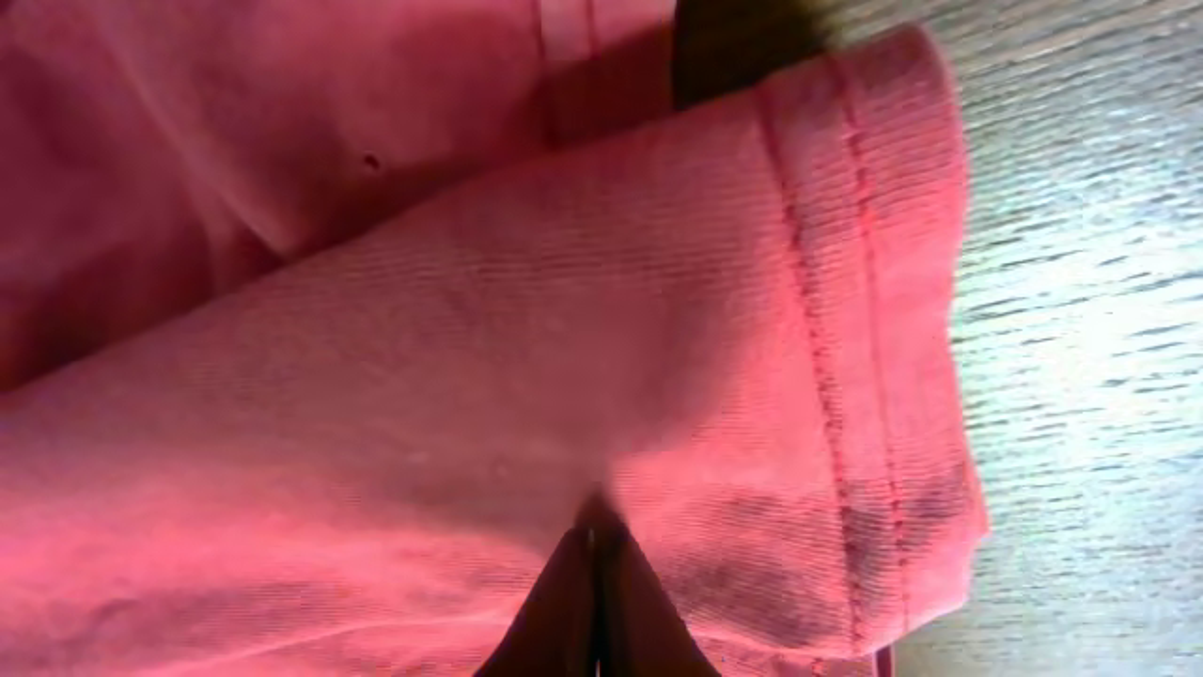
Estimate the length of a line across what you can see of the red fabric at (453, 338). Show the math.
Actual span ~ 12.3 cm
Endpoints: (136, 338), (944, 338)
Span in pixels = 944 - 136 = 808 px
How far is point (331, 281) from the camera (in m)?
0.087
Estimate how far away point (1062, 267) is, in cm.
8.1
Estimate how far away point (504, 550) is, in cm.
10.6
